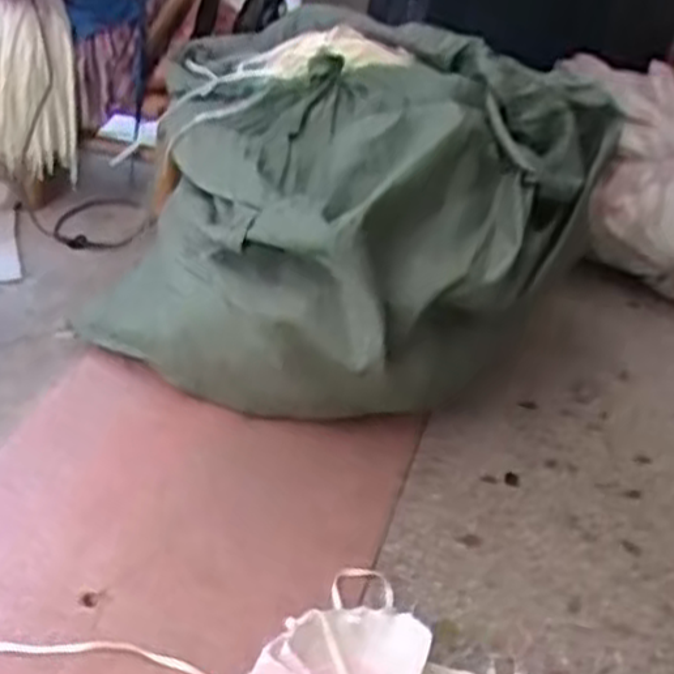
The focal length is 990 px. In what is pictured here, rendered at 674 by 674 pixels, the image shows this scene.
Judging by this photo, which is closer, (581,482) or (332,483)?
(332,483)

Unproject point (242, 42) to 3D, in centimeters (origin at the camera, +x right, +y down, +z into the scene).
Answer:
(-14.6, -45.3, 153.2)

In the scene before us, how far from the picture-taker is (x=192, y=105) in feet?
4.58

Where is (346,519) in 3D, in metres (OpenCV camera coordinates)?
(0.013, 0.233, 1.255)

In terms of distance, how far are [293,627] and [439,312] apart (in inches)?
17.90

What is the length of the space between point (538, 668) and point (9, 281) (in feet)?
3.37

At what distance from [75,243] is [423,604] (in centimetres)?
95.0

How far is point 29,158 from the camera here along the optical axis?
5.826ft

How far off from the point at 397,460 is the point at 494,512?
150 mm

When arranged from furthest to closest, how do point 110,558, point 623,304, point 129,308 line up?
1. point 623,304
2. point 129,308
3. point 110,558

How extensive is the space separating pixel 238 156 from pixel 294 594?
0.55m

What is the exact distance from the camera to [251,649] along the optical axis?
1.09 m

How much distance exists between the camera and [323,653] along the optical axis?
1.01 meters

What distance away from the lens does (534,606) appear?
1.22 metres

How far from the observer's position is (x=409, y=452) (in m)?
1.39

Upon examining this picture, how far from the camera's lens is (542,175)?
132.9 cm

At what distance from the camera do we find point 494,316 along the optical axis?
134.4 cm

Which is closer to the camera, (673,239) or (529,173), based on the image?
(529,173)

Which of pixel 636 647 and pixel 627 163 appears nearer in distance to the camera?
pixel 636 647

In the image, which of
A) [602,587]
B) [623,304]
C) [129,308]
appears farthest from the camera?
[623,304]

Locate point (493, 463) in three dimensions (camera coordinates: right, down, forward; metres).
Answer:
(0.233, 0.188, 1.466)

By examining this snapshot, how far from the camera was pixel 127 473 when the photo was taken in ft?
4.12

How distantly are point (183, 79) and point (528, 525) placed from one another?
2.646ft
